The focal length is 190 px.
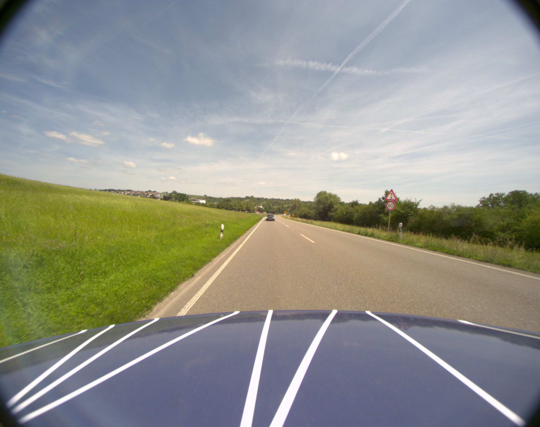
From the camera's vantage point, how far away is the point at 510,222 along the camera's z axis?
83.9ft

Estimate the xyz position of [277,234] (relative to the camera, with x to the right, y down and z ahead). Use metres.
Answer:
(0.48, 1.46, 14.63)

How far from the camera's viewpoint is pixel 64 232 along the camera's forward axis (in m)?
6.59

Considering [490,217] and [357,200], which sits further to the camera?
[357,200]

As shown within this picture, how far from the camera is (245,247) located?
9451 millimetres

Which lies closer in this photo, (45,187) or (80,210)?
(80,210)

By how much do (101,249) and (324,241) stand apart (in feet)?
32.3

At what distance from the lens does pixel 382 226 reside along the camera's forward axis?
1983 inches

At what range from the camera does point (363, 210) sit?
5941cm

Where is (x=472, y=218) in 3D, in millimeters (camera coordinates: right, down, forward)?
(30952, 399, 29091)

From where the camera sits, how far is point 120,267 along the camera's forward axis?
212 inches

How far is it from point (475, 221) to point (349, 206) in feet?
133

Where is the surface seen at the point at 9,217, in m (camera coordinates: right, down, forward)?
(-9.57, 0.09, 6.92)

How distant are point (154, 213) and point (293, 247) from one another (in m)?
12.6

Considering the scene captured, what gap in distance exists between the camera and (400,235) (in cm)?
988

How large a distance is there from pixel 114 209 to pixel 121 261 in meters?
8.97

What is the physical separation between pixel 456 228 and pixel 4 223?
151 feet

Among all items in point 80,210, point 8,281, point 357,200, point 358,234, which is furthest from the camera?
point 357,200

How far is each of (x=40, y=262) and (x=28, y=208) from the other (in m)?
8.05

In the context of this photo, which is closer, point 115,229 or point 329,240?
point 115,229

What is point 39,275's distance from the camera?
4102 millimetres

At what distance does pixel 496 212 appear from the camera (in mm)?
28607

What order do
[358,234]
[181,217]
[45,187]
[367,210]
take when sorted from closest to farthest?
[358,234]
[181,217]
[45,187]
[367,210]
